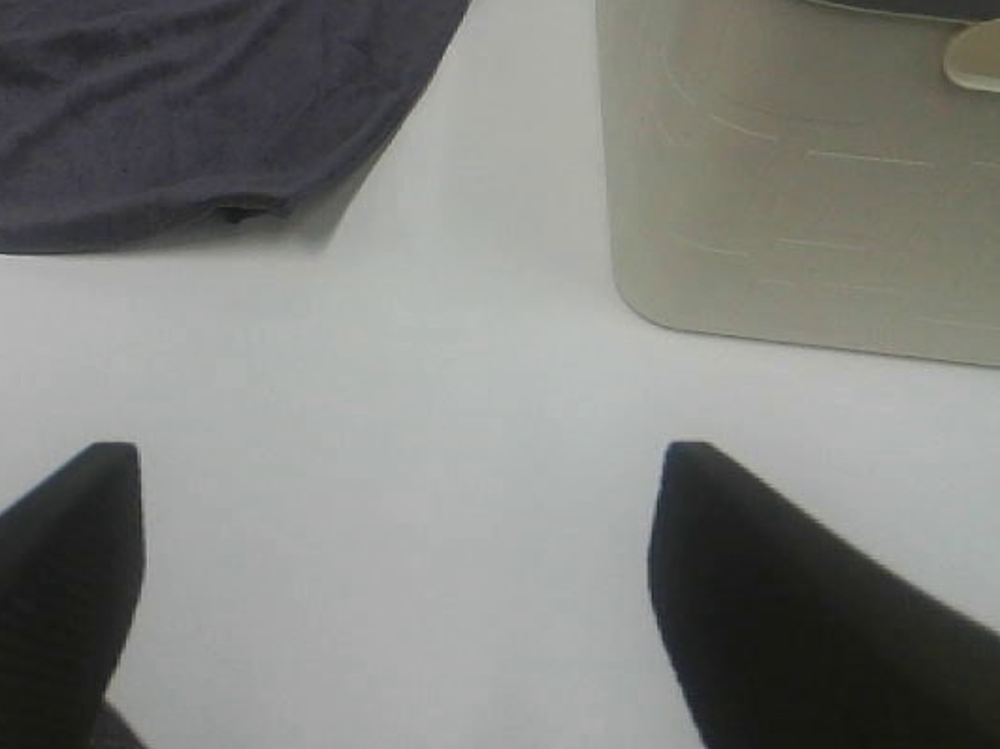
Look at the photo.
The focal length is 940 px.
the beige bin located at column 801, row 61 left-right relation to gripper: Right.
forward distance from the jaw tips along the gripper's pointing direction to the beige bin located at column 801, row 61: 0.22 metres.
